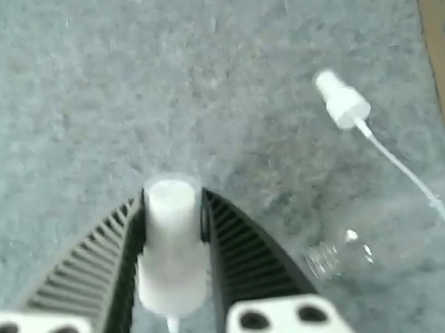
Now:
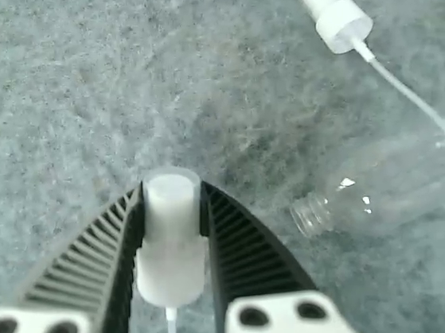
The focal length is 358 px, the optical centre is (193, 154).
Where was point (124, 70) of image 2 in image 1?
[172, 133]
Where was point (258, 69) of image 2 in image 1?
[279, 137]
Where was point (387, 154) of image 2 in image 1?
[385, 212]
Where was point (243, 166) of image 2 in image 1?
[266, 217]
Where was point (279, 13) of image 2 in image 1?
[297, 93]
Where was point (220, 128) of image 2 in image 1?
[248, 184]
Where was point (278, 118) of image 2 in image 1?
[295, 177]
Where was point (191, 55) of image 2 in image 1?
[226, 123]
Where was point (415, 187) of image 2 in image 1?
[409, 240]
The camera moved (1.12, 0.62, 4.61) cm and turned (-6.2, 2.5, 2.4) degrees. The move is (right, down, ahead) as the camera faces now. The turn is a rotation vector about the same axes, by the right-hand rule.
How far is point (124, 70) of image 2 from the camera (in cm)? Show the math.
In image 1: (172, 133)
Lens distortion: small
Without the rotation = (172, 133) rotated by (6.2, -2.5, -2.4) degrees = (154, 95)
Disparity in x = 154 − 124 = 30 px
Pixels from centre = 154 − 193 = -39 px
Depth = (focal length × move right − pixels from centre × move ahead) ÷ disparity = (358 × 1.12 − (-39) × 4.61) ÷ 30 = (400.96 − (-179.79)) ÷ 30 = 580.75 ÷ 30 = 19.4 cm
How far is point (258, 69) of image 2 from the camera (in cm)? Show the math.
In image 1: (279, 137)
Lens distortion: small
Without the rotation = (279, 137) rotated by (6.2, -2.5, -2.4) degrees = (262, 95)
Disparity in y = 95 − 69 = 26 px
Pixels from centre = 95 − 154 = -59 px
Depth = (focal length × move down − pixels from centre × move ahead) ÷ disparity = (358 × 0.62 − (-59) × 4.61) ÷ 26 = (221.96 − (-271.99)) ÷ 26 = 493.95 ÷ 26 = 19.0 cm
